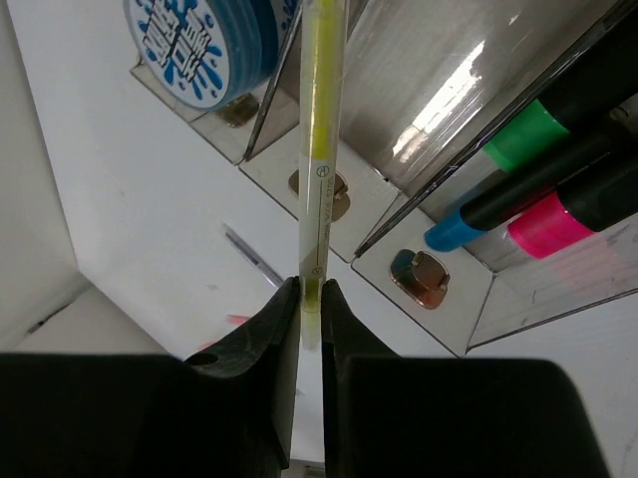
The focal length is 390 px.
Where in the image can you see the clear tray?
(418,70)

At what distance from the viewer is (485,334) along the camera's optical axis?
0.667ft

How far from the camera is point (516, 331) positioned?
18.2 cm

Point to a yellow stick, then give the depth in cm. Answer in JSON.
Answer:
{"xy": [321, 120], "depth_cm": 10.3}

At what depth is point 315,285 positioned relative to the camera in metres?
0.14

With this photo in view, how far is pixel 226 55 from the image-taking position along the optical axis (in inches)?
6.11

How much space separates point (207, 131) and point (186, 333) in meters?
0.63

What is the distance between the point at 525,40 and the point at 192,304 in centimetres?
57.7

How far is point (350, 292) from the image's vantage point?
350 millimetres

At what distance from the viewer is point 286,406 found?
2.96 inches

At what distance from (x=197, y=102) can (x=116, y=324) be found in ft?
3.20

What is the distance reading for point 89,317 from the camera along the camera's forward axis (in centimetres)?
96.9

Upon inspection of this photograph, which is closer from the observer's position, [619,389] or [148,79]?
[148,79]

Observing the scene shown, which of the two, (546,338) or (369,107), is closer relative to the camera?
(369,107)

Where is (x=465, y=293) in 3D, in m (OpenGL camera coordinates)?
(0.081, -0.034, -0.231)

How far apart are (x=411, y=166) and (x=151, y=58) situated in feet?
0.48

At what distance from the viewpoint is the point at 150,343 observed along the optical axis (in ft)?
3.27

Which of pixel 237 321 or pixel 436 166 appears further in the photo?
pixel 237 321

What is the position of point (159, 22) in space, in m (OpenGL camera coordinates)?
(-0.072, 0.092, -0.166)
